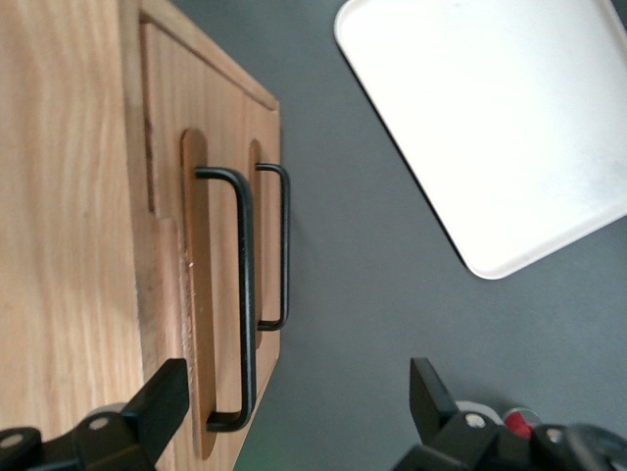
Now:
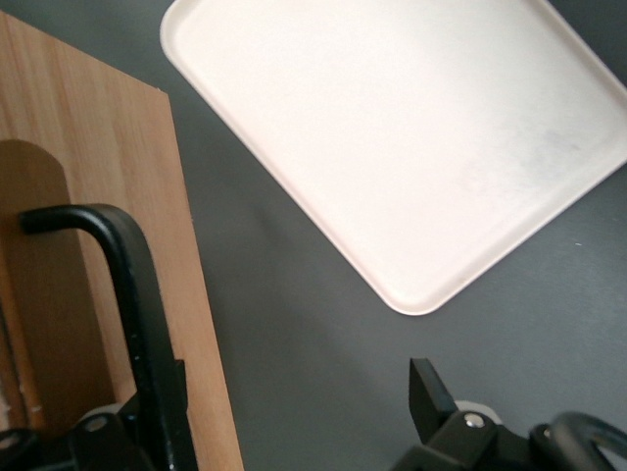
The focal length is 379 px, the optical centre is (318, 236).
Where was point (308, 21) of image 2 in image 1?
[458, 40]
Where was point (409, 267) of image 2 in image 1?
[490, 243]
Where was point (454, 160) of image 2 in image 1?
[542, 169]
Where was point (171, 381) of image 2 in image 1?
on the gripper
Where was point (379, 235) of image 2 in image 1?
[473, 215]
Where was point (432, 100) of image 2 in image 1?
[537, 122]
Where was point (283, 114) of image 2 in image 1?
[422, 108]
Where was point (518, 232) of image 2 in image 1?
[575, 230]
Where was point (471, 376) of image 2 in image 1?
[515, 330]
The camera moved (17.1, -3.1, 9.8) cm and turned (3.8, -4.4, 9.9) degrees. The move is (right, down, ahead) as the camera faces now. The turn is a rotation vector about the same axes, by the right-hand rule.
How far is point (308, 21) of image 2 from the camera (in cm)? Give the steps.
Same point in image 1: (458, 40)
Lens distortion: small
Corrected for the turn = (458, 40) rotated by (-3.8, 4.4, -9.9) degrees = (453, 43)
Disparity in x = 453 - 308 = 145 px
Pixels from centre = 453 - 318 = 135 px
Depth = (focal length · move right - pixels from centre · move ahead) / disparity = (379 · 17.1 - 135 · 9.8) / 145 = (6480.9 - 1323) / 145 = 5157.9 / 145 = 35.6 cm
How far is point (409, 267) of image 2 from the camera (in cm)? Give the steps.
Same point in image 1: (490, 243)
Lens distortion: small
Corrected for the turn = (490, 243) rotated by (-3.8, 4.4, -9.9) degrees = (527, 235)
Disparity in x = 527 - 409 = 118 px
Pixels from centre = 527 - 318 = 209 px
Depth = (focal length · move right - pixels from centre · move ahead) / disparity = (379 · 17.1 - 209 · 9.8) / 118 = (6480.9 - 2048.2) / 118 = 4432.7 / 118 = 37.6 cm
